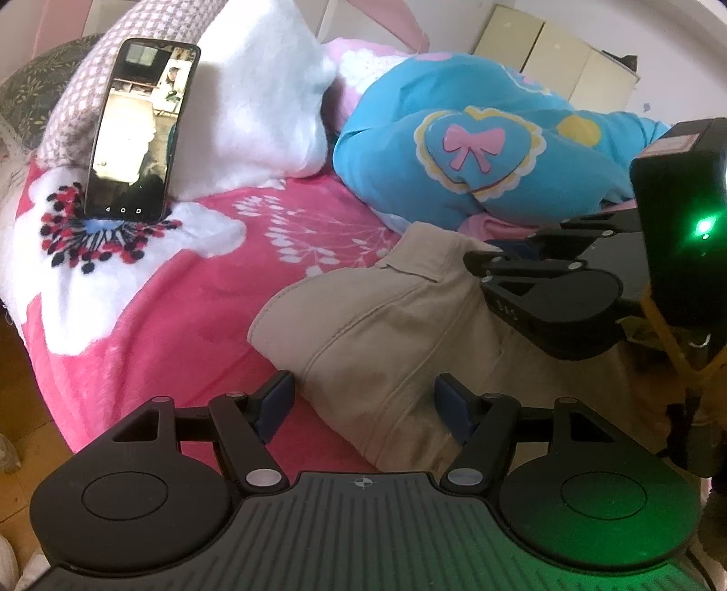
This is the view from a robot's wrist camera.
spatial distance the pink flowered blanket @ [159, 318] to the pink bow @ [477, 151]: 288 millimetres
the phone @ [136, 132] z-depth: 204 millimetres
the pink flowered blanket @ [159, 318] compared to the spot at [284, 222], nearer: The pink flowered blanket @ [159, 318]
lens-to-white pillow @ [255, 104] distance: 310 millimetres
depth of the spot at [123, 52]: 168 millimetres
